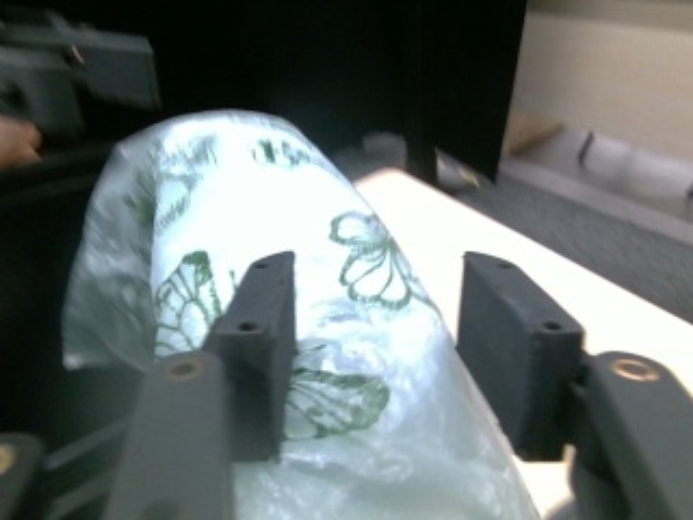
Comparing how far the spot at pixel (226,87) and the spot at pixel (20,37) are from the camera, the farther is the spot at pixel (226,87).
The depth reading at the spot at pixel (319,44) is 1.5 metres.
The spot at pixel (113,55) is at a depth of 0.2 metres.
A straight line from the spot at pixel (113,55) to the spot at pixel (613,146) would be 2.2 metres long.
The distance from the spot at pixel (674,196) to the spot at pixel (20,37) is 1.9 metres.
